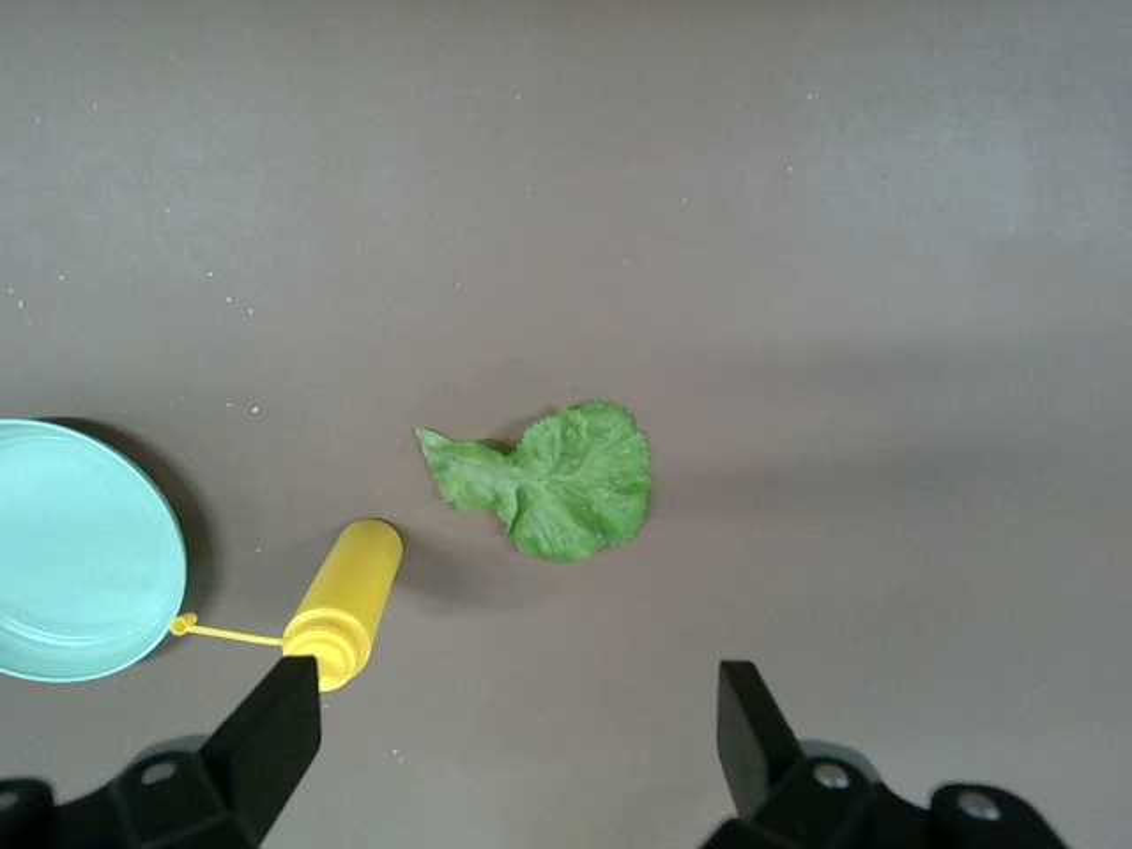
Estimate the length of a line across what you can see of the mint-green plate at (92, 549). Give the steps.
Real size ≈ 17.8 cm
Opposite edges: (93, 439), (93, 678)
Apparent size = 678 − 439 = 239 px
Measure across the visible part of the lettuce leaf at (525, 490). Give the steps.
Real size ≈ 14.2 cm
Opposite edges: (452, 502), (647, 471)
Apparent size = √((647 − 452)² + (502 − 471)²) = 197 px
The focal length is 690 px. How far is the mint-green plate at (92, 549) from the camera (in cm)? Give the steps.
Depth = focal length × real size / apparent size = 690 × 17.8 / 239 = 51.4 cm
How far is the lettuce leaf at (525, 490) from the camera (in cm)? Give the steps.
Depth = focal length × real size / apparent size = 690 × 14.2 / 197 = 49.7 cm
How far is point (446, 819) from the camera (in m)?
0.572
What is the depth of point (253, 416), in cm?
48.0
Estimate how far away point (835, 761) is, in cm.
10.7
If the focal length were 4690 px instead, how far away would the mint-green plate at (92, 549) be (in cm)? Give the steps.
Depth = focal length × real size / apparent size = 4690 × 17.8 / 239 = 349.3 cm
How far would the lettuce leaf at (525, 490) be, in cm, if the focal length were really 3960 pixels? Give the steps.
Depth = focal length × real size / apparent size = 3960 × 14.2 / 197 = 285.4 cm
